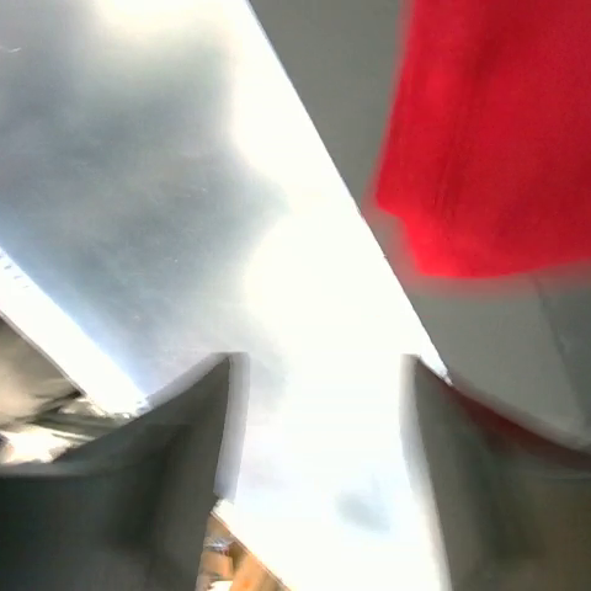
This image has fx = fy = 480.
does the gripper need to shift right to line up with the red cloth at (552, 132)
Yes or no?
yes
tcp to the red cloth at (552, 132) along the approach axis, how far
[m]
0.060 metres
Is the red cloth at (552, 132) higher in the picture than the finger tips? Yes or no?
yes
